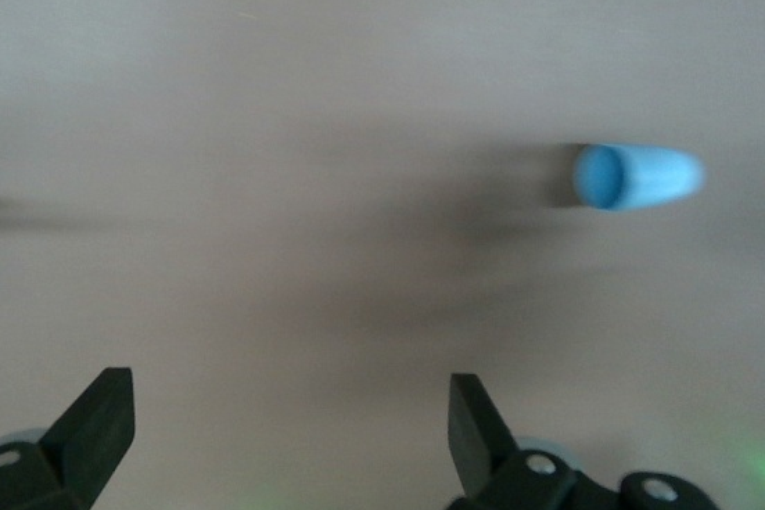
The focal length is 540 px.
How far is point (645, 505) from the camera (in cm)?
9.4
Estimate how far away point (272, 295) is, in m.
0.602
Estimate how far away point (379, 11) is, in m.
0.555
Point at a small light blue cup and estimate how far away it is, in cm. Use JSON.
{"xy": [618, 176], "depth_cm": 61.0}
